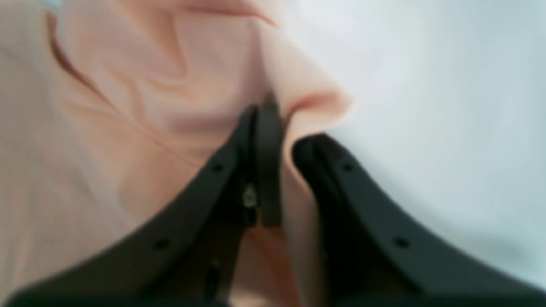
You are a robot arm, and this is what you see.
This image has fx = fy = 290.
Input: Find the real distance, not the image one, between the point at <484, 84> and the point at <97, 118>. Give it in cm. Reply in plain English.
Output: Measured in 3D, the distance from the point at <484, 84> to the point at <97, 118> is 15.8 cm.
Input: Kindly provide the distance between the point at <371, 132> and the point at <486, 22>. Give it in cm. Reply in plain English.
Output: As the crow flies, the point at <371, 132> to the point at <486, 22> is 5.4 cm.
Input: What's the depth of the point at <474, 32> in this frame in cm? Reply in plain English.
Output: The point at <474, 32> is at a depth of 9.5 cm.
Input: Along the viewing direction, how far away is the point at <230, 45> in cm? Reply in plain English.
Output: From the viewpoint of this photo, the point at <230, 45> is 11.5 cm away.
Input: What depth does the camera see the point at <97, 118> at in cm? Reply in plain English.
Output: Looking through the camera, the point at <97, 118> is about 13.4 cm away.
